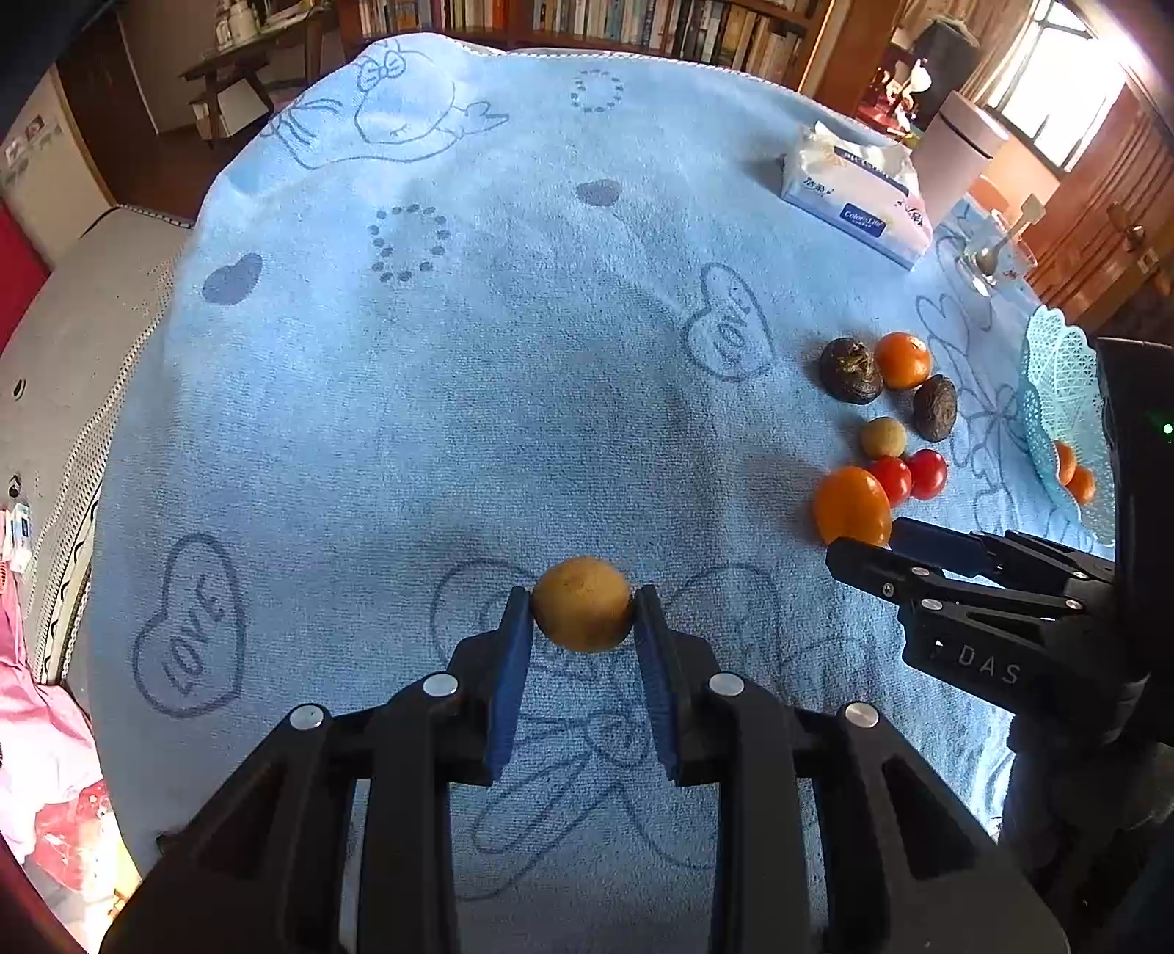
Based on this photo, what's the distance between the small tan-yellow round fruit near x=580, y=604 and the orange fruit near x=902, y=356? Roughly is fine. 0.24 metres
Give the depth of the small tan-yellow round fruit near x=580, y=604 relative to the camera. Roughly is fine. 0.11 metres
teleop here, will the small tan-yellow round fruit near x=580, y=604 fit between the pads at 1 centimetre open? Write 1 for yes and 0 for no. 0
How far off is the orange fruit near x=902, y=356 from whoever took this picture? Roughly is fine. 0.21 metres
